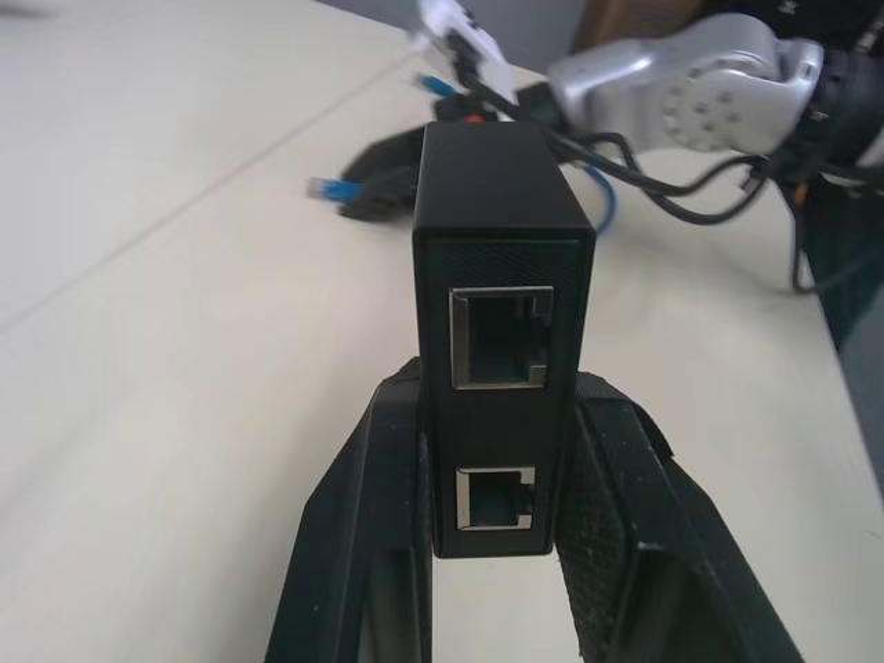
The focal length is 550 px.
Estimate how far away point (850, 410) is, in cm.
32.7
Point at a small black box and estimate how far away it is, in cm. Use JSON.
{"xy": [504, 235], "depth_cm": 6.4}
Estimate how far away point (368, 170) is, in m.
0.36
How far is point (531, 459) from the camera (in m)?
0.08
